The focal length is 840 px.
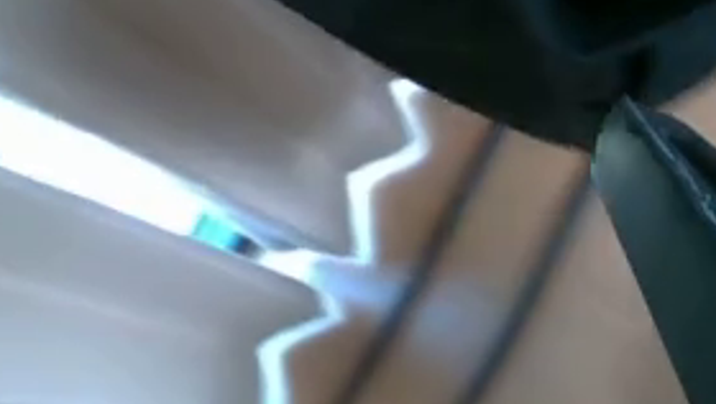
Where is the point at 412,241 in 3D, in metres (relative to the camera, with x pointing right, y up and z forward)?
(0.084, -0.065, 1.402)

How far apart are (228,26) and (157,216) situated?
249 mm

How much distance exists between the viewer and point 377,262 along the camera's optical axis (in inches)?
55.81

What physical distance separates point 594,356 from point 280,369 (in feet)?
1.670

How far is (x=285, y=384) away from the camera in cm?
143.1

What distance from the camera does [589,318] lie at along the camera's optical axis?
126.9 cm

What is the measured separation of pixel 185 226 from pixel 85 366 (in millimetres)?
224

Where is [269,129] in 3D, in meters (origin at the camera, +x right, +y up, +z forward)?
(-0.126, 0.102, 1.157)

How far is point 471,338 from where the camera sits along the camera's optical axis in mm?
1327

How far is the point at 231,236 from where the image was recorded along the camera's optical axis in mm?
1184

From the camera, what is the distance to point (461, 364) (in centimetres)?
132.2

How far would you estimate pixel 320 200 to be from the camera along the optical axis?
1.311 metres

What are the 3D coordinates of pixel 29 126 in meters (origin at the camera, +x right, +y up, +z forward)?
(-0.327, 0.075, 0.791)

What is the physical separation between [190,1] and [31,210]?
0.947 feet

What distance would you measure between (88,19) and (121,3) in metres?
0.052

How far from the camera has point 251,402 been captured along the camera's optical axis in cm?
140.8

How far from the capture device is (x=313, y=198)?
128.3 cm
